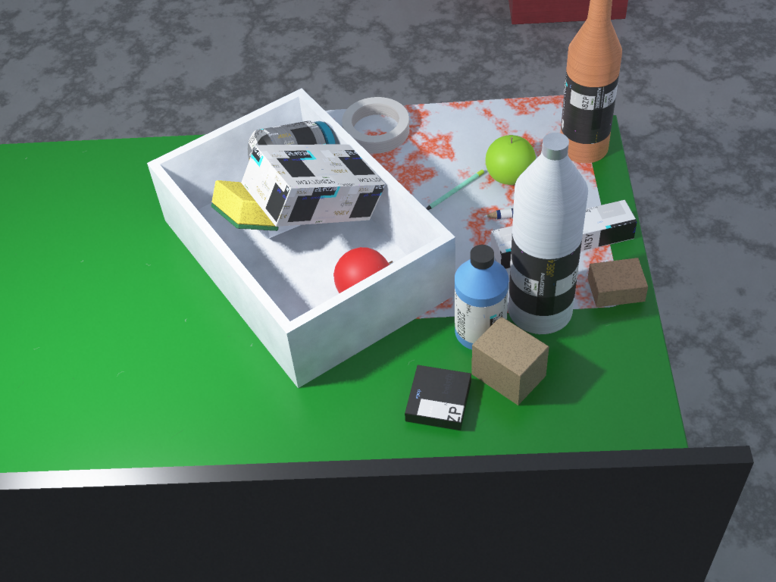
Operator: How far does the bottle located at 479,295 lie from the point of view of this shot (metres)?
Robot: 1.34 m
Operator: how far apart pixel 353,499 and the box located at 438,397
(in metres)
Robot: 0.26 m
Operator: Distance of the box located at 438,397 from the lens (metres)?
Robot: 1.36 m
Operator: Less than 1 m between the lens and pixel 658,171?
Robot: no
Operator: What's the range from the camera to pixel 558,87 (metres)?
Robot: 2.78 m
